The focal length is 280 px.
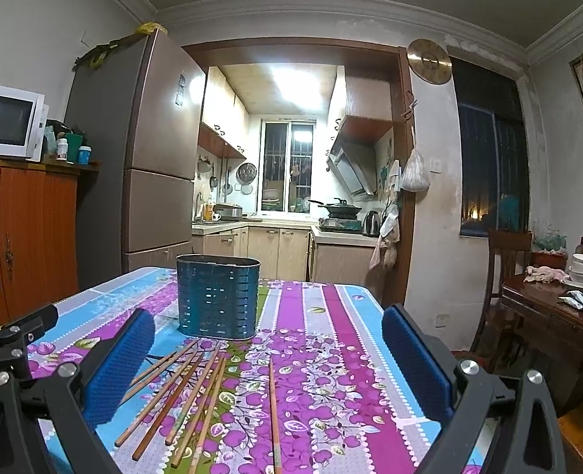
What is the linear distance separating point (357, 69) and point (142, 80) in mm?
1525

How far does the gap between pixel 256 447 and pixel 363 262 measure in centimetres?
172.0

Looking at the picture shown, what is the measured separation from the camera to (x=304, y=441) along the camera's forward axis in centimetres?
23.5

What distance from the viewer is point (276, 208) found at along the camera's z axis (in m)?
3.89

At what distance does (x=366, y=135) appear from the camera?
2.20 m

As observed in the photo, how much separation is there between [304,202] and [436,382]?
3.86 m

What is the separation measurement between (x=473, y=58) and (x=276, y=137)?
286.0 cm

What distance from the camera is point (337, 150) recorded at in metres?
2.62

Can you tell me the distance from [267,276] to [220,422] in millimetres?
3192

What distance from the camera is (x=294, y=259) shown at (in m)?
3.36

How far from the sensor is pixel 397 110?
164.4 centimetres

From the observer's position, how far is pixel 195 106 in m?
1.37

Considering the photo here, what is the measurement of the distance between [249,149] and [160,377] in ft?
12.10

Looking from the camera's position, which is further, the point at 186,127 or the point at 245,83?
the point at 245,83

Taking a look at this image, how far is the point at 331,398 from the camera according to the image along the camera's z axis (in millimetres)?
315

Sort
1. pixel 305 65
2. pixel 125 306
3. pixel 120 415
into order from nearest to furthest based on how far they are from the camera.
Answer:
pixel 120 415, pixel 125 306, pixel 305 65

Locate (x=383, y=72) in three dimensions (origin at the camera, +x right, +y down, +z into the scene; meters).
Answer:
(0.721, -1.228, 1.729)

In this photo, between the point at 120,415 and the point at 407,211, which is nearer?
the point at 120,415

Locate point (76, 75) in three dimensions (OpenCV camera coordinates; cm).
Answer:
(-118.6, -91.8, 98.0)

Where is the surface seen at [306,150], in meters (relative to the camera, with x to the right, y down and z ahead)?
(0.227, -1.233, 3.815)

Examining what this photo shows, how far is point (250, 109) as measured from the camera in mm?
3472

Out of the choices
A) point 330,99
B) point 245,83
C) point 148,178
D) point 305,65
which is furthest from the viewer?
point 330,99

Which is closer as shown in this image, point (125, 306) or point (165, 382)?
point (165, 382)
